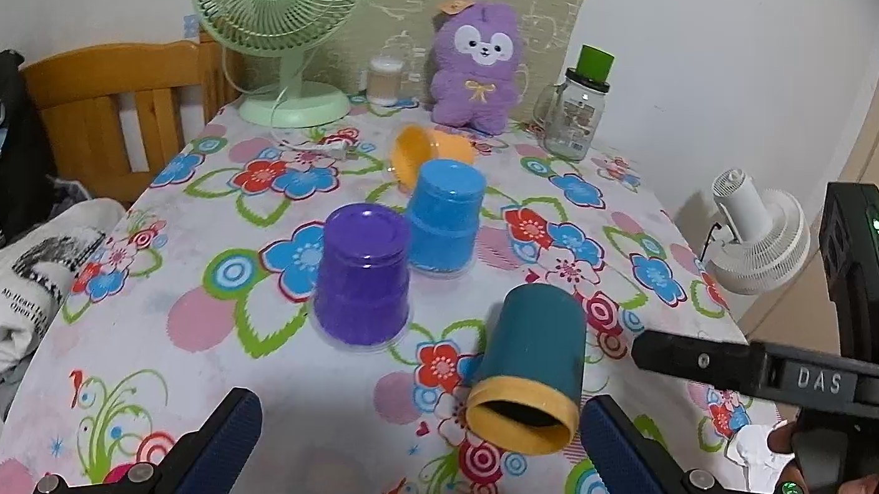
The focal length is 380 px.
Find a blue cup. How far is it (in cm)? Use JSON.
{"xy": [444, 208], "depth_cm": 27.9}
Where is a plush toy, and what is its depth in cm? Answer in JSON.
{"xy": [478, 47], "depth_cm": 49.5}
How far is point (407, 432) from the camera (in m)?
0.222
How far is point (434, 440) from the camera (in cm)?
22.1
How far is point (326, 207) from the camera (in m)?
0.367
